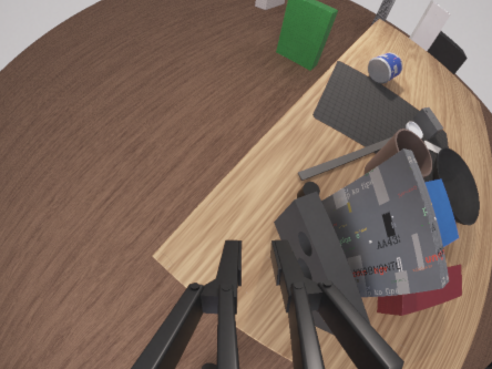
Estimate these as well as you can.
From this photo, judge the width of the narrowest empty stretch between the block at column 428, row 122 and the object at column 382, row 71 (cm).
11
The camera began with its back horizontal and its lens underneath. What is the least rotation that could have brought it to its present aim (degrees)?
23
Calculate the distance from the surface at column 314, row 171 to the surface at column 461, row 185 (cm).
43
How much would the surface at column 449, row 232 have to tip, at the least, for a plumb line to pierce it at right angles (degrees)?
0
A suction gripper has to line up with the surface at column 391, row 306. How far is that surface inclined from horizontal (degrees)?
90
